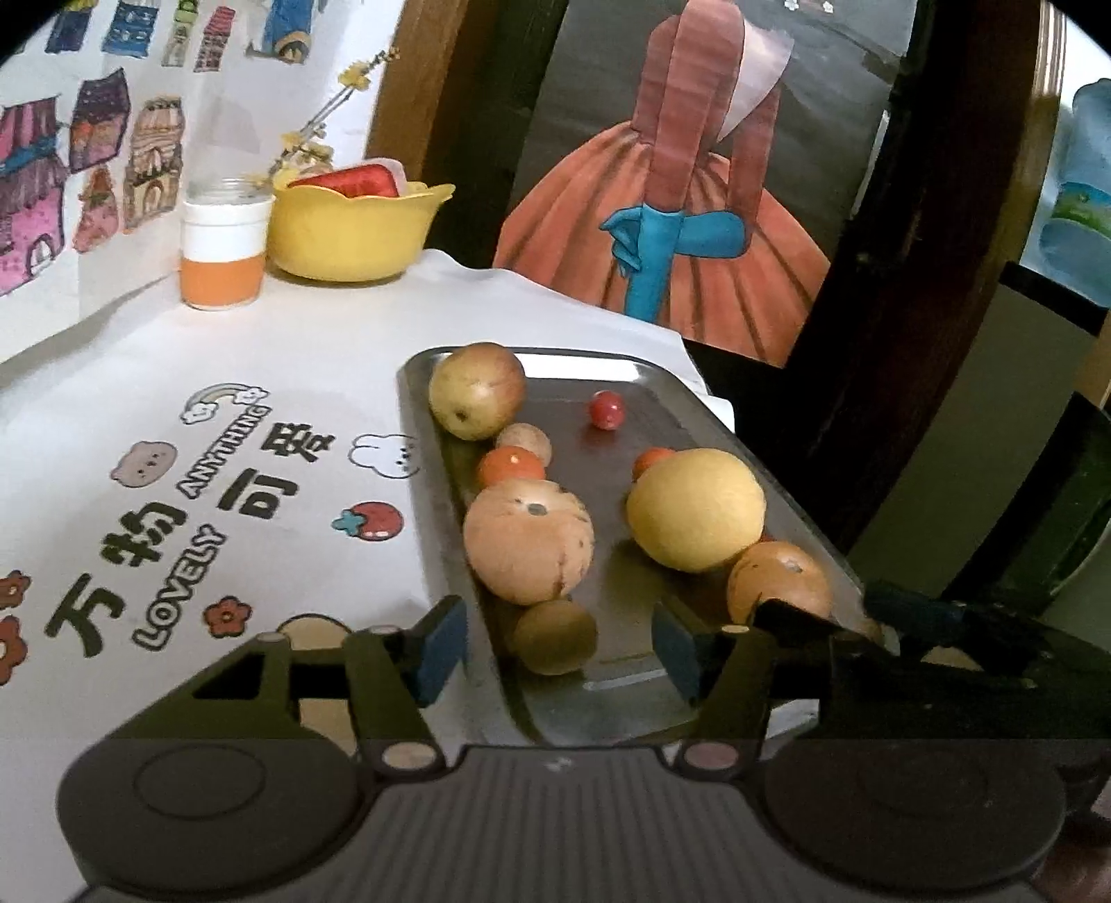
Is the big yellow pear at pixel <696, 509>'s width bigger than 3 centimetres? True or false?
=> True.
Wider than 7.5 centimetres? I mean the small brown kiwi at pixel <553, 641>. True or false?
=> False.
The big yellow pear at pixel <696, 509> and the orange-and-white cup at pixel <226, 217>: distance? (Unit: cm)
=> Around 39.5 centimetres.
If I drew a straight line from the metal tray at pixel <623, 697> to the small brown kiwi at pixel <553, 641>, how long would it be? (Unit: cm)
=> Around 3.6 centimetres.
between the small brown kiwi at pixel <553, 641> and the orange-and-white cup which is further from camera
=> The orange-and-white cup.
